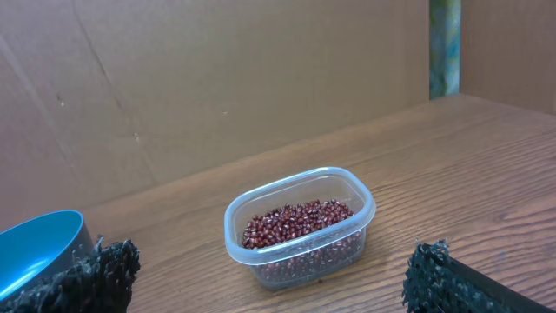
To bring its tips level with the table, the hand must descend 185 mm.
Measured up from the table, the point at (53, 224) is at 91 mm.
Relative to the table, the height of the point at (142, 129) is 127 mm.
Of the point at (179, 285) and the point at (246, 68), the point at (179, 285) is lower.
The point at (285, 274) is 29 mm above the table.
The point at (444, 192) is 0 mm above the table.
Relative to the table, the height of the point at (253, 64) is 189 mm.
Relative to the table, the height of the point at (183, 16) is 305 mm.
